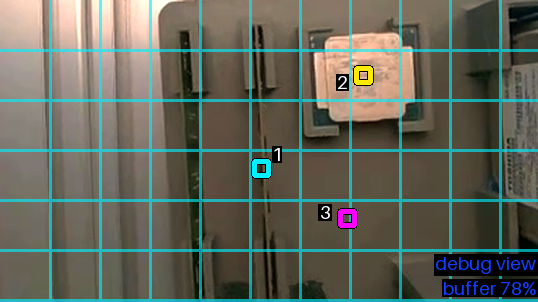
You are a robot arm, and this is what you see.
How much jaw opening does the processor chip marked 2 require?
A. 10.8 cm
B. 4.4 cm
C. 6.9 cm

B

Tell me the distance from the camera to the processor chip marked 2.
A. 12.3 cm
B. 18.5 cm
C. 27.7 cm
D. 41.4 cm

C

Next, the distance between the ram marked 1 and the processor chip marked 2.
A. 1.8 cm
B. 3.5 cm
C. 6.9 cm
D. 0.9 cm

C

